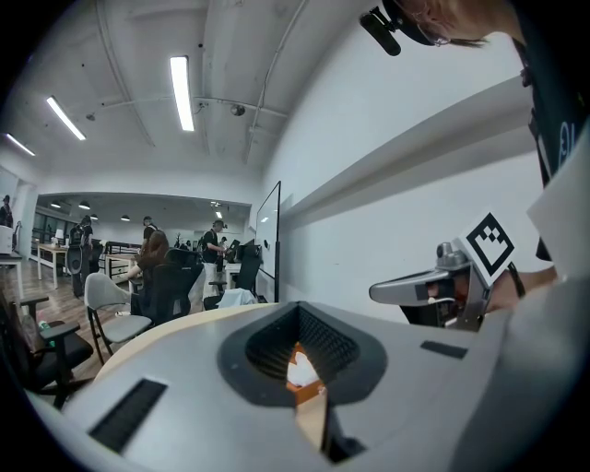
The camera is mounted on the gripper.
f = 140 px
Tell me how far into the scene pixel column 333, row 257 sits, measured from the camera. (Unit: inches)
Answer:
36.7 inches
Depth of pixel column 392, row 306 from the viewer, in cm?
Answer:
51.1 centimeters
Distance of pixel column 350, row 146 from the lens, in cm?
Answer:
61.1 centimeters
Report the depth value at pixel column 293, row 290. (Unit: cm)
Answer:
145.5 centimeters
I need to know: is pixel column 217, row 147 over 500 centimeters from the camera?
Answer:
No
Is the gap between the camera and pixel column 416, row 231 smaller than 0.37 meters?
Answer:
No
